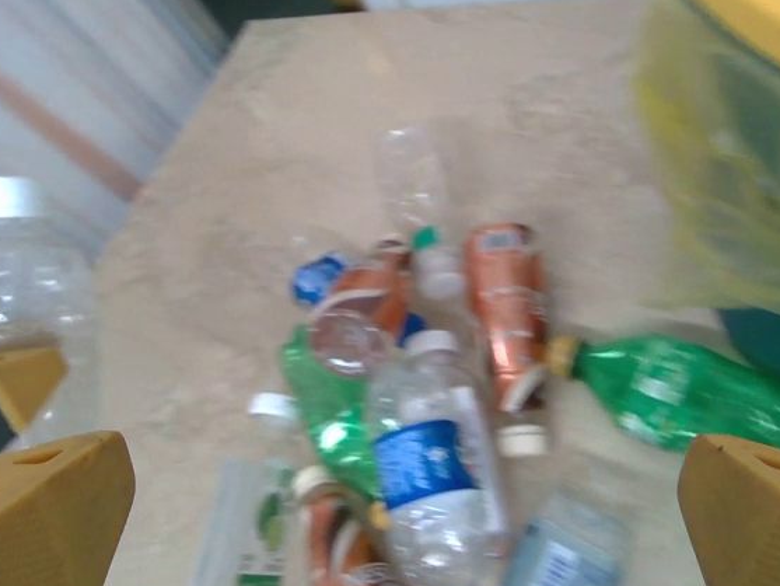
Query: Which side of the frame, left or right, is free of the green bottle at (667,390)? Answer in JSON.
Result: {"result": "left"}
Query: Say the green bottle at (667,390) is blown rightward. Does it drift toward the edge or the middle of the image? Answer in JSON.
Result: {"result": "the edge"}
